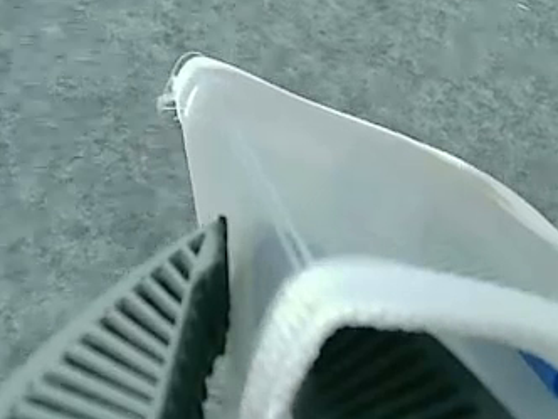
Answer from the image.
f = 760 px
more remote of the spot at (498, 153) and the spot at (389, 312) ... the spot at (498, 153)
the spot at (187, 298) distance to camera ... 5 in
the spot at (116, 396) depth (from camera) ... 4 in
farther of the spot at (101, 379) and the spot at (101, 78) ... the spot at (101, 78)
